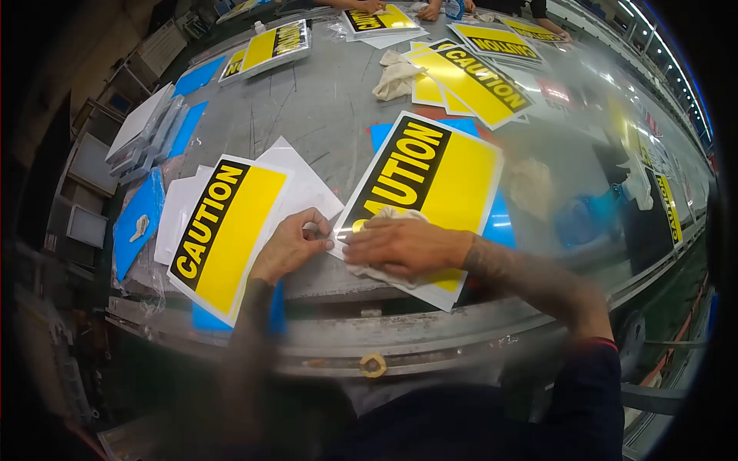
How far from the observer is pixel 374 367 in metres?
0.32

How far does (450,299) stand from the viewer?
14.44 inches

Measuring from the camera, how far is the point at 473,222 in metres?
0.40

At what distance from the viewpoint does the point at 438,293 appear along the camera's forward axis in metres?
0.37

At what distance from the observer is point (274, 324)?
0.39 m

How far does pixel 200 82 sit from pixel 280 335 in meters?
1.05

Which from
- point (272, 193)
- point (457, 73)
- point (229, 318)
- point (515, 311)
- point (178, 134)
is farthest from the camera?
point (178, 134)

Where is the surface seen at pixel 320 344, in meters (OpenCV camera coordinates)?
(-0.071, 0.193, 0.368)

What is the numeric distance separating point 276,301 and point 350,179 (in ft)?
0.91

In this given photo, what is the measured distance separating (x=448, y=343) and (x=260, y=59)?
0.91 metres

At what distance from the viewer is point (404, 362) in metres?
0.35

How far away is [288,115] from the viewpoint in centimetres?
54.4

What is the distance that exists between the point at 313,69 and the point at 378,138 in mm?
373

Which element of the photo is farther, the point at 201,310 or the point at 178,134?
the point at 178,134

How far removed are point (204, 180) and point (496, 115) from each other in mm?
769

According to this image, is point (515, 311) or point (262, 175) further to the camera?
point (262, 175)

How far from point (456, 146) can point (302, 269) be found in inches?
15.69

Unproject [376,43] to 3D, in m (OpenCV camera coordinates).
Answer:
(0.050, -0.636, 0.604)

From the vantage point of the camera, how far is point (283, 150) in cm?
50.2

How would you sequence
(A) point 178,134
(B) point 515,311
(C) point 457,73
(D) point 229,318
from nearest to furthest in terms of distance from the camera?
(B) point 515,311 < (D) point 229,318 < (C) point 457,73 < (A) point 178,134

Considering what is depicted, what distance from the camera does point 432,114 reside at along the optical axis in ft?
1.60

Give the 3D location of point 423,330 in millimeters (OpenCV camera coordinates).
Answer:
(103, 165, 364)

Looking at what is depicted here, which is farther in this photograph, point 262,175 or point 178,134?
point 178,134
